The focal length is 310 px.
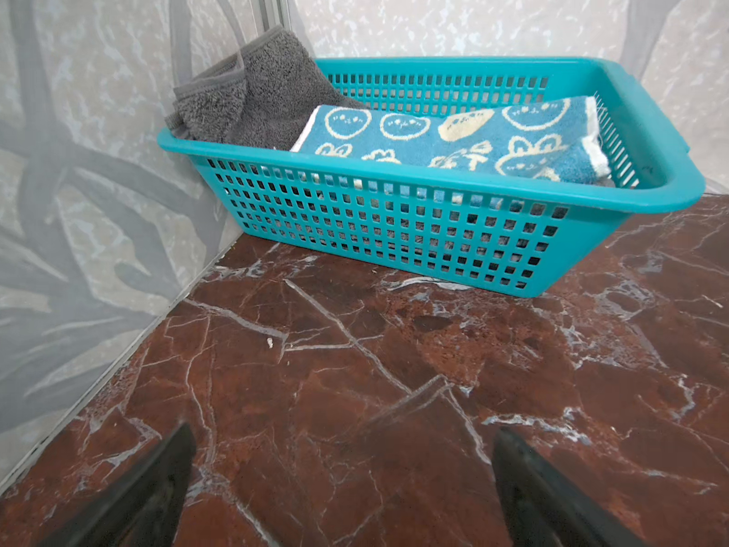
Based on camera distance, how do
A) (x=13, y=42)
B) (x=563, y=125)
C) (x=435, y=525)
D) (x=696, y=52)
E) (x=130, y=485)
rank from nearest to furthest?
(x=130, y=485) < (x=435, y=525) < (x=13, y=42) < (x=563, y=125) < (x=696, y=52)

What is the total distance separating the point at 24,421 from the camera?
8.38 inches

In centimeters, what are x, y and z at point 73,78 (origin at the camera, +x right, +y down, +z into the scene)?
(-21.4, -13.4, 20.8)

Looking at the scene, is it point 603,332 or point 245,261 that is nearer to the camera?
point 603,332

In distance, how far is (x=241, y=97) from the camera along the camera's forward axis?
260mm

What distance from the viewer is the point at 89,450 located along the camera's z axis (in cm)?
17.5

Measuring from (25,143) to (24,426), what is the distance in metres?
0.20

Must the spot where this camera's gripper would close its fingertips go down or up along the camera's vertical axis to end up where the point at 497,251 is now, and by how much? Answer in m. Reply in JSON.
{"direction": "up", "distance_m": 0.065}

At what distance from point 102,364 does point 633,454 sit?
39.0 centimetres

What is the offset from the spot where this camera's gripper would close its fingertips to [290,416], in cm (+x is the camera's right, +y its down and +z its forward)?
(-3.9, 3.3, 9.5)

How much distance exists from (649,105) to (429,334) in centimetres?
20.9

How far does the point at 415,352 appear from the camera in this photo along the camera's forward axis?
0.719 feet

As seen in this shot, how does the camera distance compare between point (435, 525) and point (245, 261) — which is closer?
point (435, 525)

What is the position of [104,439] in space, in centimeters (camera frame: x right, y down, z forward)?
(-16.3, 9.7, 17.9)

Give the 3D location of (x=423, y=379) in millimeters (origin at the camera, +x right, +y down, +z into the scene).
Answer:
(37, 65, 205)

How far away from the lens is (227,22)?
330mm

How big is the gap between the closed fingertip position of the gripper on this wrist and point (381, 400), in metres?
0.11

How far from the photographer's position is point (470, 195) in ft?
0.60

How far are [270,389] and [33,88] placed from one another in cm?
24.8

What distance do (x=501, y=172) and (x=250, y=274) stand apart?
22.2 centimetres

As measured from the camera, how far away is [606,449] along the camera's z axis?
177mm

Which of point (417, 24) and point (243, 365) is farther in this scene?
point (417, 24)

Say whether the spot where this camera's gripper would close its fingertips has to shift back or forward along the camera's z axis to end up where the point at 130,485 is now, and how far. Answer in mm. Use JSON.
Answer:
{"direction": "back", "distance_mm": 27}

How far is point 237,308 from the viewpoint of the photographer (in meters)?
0.25

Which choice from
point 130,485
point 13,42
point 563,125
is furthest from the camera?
point 563,125

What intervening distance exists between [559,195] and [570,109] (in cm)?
15.5

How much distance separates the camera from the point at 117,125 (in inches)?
9.55
